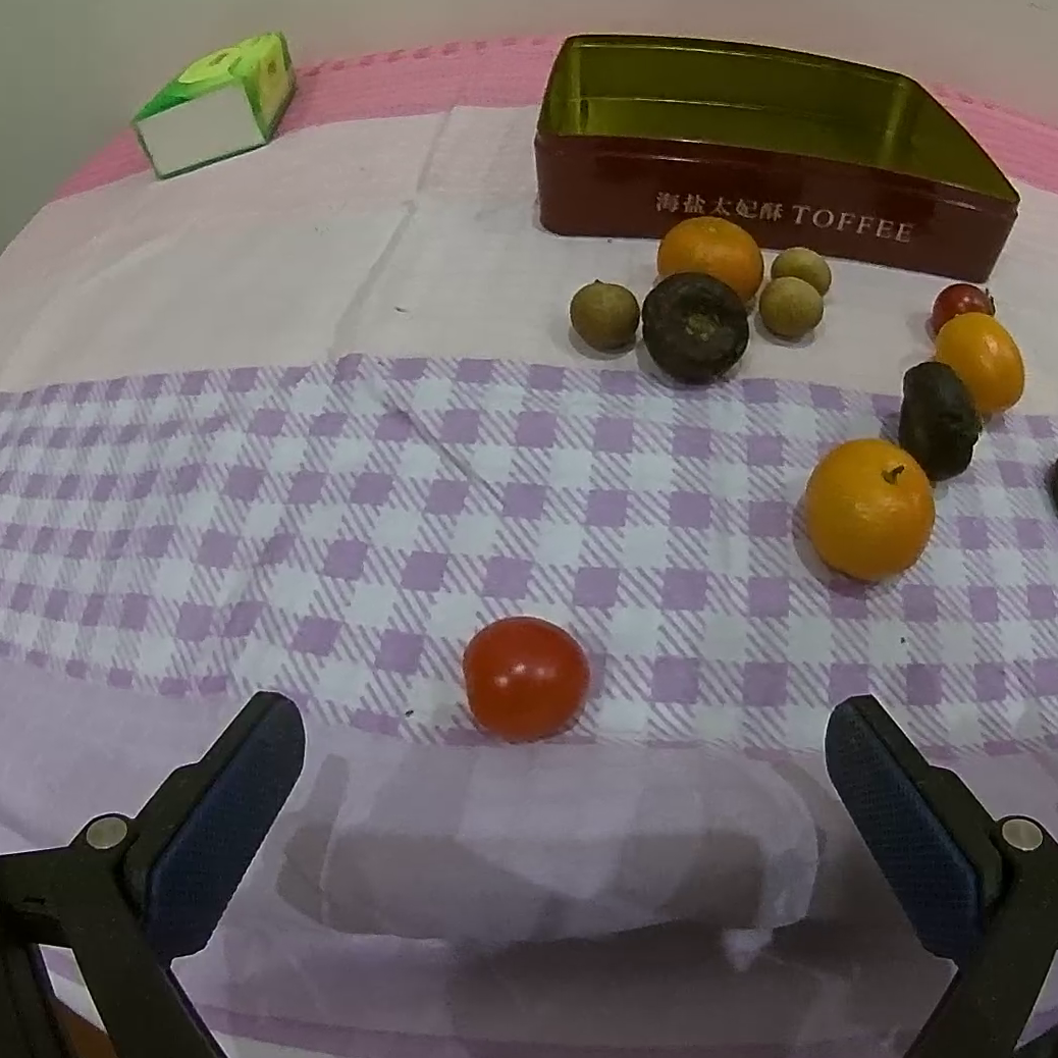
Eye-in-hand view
### Quick check: width of the red tomato at (523, 664)? No need to be exact.
Approximately 30 mm

### Which is further off, the green tissue box at (223, 103) or the red tomato at (523, 664)?
The green tissue box

### Give me the direct distance from the red tomato at (523, 664) to the green tissue box at (223, 103). No need to be exact.
Approximately 438 mm

